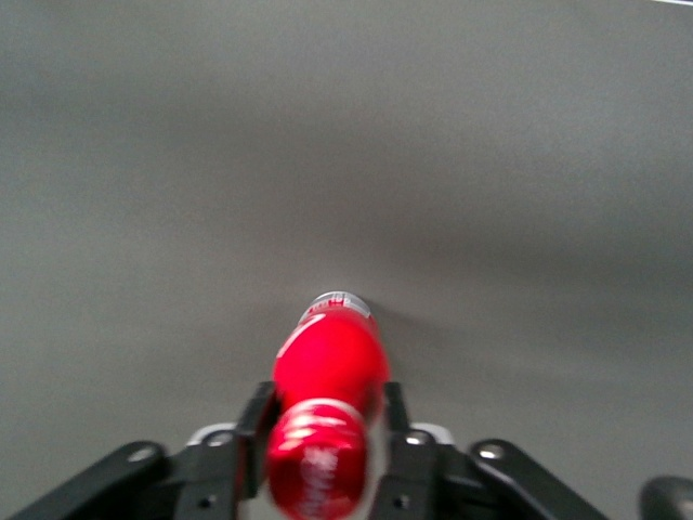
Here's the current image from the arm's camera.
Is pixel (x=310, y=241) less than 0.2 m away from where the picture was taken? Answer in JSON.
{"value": false}
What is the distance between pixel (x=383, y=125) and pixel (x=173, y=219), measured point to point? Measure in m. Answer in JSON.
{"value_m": 0.160}
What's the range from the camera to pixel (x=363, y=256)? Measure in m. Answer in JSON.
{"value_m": 0.293}
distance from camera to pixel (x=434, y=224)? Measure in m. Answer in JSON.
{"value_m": 0.294}
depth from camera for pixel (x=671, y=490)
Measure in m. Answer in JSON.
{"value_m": 0.258}
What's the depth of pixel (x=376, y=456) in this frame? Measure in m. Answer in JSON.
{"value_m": 0.290}
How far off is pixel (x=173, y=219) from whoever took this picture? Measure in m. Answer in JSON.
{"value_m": 0.289}
